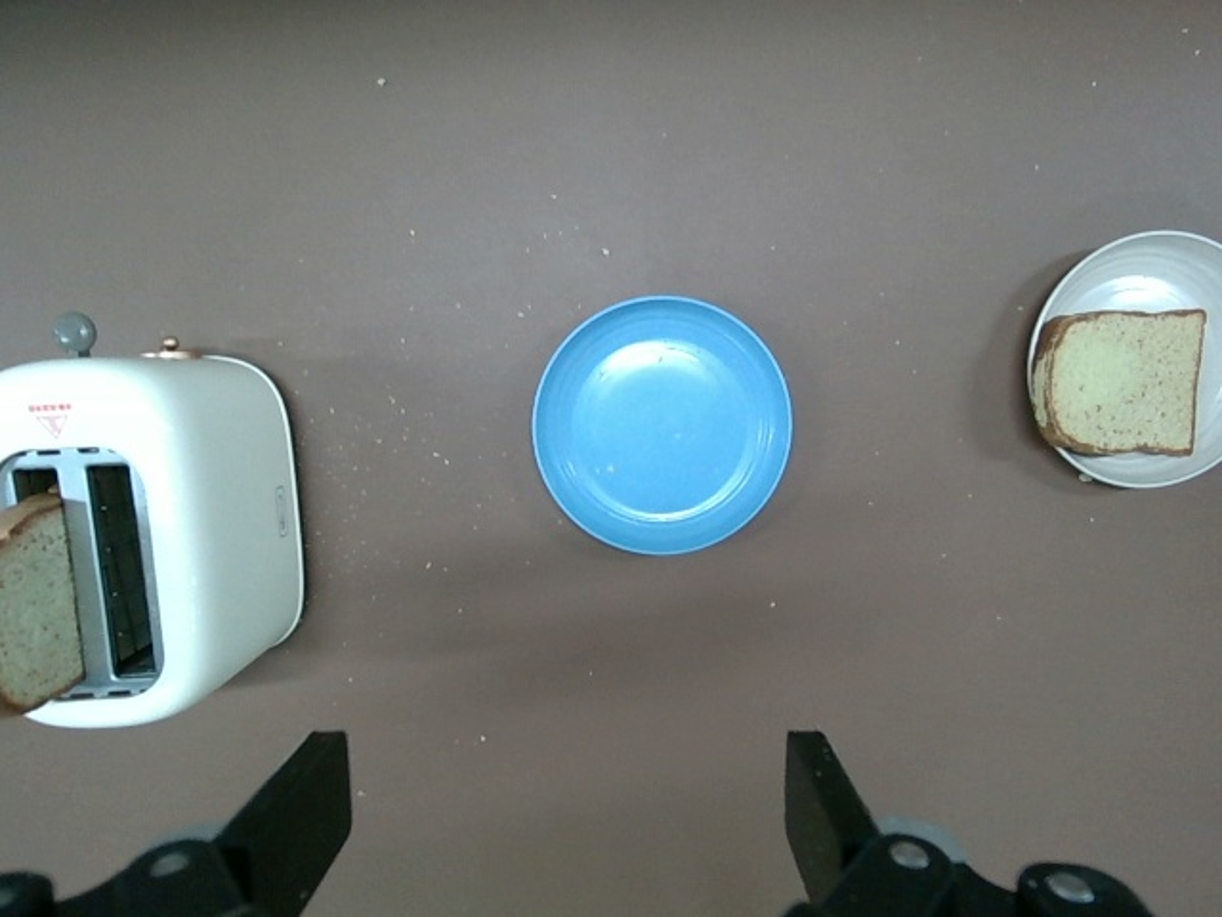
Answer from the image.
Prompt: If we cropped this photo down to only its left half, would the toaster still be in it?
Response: yes

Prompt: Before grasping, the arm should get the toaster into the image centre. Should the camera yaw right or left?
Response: left

